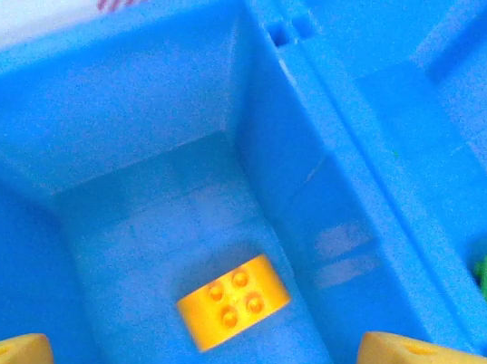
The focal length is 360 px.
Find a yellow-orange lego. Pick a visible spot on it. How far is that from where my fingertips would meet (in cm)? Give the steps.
Where the fingertips would meet: at (203, 353), depth ~ 9.3 cm
Yellow-orange lego: at (222, 308), depth ~ 20.1 cm
Ahead = object depth - fingertip depth = 20.1 - 9.3 = 10.8 cm
Right of the fingertips ~ 1.2 cm
Down from the fingertips ~ 1.6 cm
Total distance = sqrt(ahead**2 + right**2 + down**2) = sqrt(10.8**2 + 1.2**2 + 1.6**2) = 11.0 cm
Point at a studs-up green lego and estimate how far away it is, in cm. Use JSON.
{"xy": [484, 269], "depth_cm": 21.3}
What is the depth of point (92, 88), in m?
0.165
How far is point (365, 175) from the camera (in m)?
0.124
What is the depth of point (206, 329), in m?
0.202
